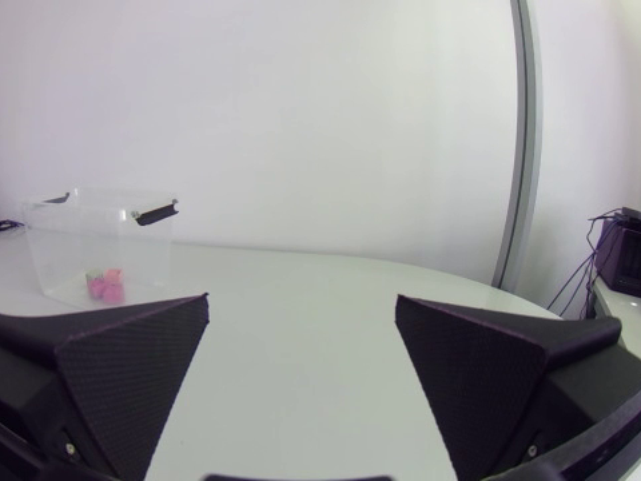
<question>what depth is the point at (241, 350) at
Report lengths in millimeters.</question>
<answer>376 millimeters</answer>
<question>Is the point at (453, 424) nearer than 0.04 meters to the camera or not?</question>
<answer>no</answer>
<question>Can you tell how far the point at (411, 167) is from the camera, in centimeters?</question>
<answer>79.9 centimeters</answer>
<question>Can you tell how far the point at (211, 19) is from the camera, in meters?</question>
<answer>0.623 meters</answer>
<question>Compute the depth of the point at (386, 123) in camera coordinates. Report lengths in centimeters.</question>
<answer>75.8 centimeters</answer>
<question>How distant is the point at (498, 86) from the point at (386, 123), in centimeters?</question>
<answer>43.0 centimeters</answer>
